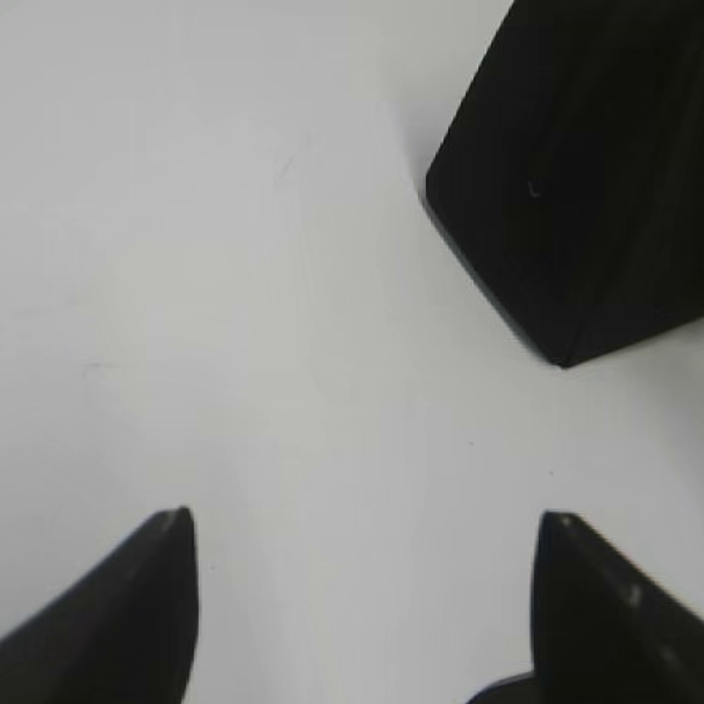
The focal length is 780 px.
Guess how far the bag @ (620, 218) is from the lens. Use a full sentence.
In this image, the depth of the bag @ (620, 218) is roughly 35 centimetres.
I need to point straight at the bag @ (620, 218). How much left/right, how much up/down? Use a full sentence.
Relative to where the gripper currently aims, the bag @ (620, 218) lies 12 centimetres to the right and 1 centimetre up.
